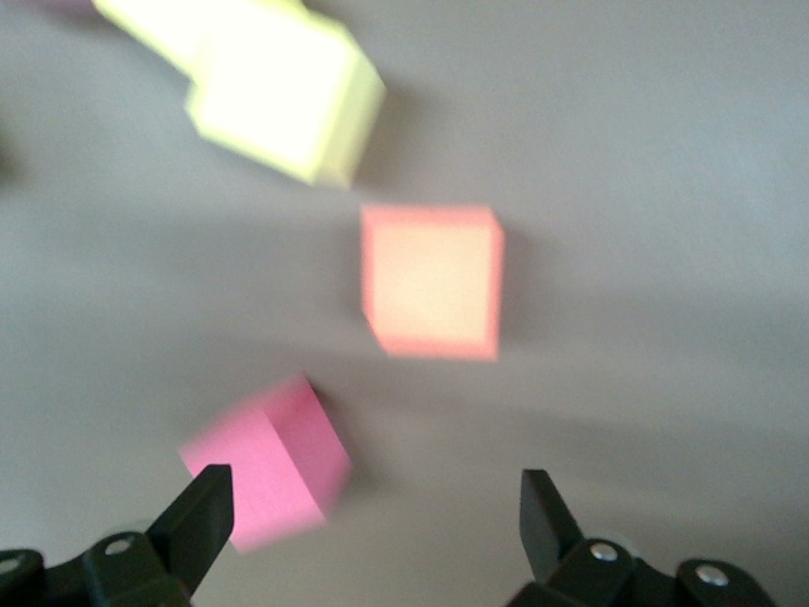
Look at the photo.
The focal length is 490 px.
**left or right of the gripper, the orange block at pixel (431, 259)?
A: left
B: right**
B

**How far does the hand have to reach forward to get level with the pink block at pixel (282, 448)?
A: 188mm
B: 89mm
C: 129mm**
B

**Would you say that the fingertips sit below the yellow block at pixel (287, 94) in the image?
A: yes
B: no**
A

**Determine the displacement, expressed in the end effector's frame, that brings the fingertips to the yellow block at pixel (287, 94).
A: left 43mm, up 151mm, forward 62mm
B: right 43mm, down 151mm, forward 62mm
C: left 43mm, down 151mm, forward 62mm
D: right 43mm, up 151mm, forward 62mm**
A

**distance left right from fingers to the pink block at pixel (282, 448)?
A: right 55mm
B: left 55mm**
B

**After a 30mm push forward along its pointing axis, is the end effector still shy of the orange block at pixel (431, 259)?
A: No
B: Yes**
B

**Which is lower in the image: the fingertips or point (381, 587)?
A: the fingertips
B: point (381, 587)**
B

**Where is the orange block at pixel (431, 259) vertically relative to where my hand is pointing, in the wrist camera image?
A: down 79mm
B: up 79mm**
B

